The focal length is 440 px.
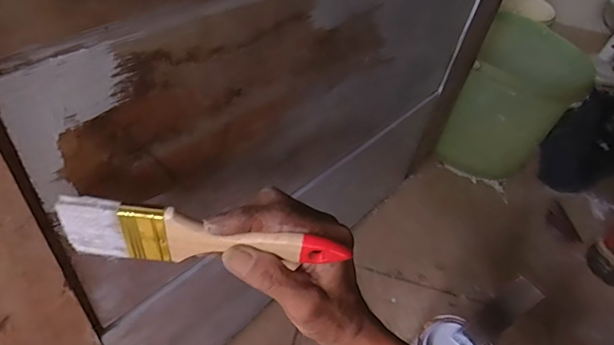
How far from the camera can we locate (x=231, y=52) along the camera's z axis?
32.0cm

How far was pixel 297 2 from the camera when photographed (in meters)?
0.34

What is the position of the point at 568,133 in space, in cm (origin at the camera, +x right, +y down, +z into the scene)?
(59.9, -9.0, 100.8)

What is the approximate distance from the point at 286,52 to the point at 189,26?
11.2cm

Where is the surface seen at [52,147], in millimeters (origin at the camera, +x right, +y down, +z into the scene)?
(-148, -15, 256)

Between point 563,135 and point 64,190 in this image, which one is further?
point 563,135

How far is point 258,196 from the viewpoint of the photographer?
0.29 m

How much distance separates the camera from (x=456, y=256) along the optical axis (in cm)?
81.1

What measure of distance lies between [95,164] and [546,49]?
95.9 cm

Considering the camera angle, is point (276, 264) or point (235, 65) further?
point (235, 65)

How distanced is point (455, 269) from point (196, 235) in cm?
63.7

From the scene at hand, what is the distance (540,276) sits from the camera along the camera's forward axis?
0.79 metres

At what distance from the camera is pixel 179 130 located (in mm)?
322

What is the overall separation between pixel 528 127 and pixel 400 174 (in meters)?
0.27

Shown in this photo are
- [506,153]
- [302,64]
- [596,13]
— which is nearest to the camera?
[302,64]

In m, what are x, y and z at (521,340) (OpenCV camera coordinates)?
(0.351, 0.276, 0.721)

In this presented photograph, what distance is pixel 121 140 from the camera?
29.1 cm

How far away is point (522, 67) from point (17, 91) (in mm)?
1058

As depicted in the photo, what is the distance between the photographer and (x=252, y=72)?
13.86 inches

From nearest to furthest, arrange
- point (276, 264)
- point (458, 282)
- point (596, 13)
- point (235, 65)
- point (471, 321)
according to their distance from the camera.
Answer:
1. point (276, 264)
2. point (235, 65)
3. point (471, 321)
4. point (458, 282)
5. point (596, 13)

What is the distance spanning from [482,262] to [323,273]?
24.20 inches

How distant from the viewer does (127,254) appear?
0.949ft
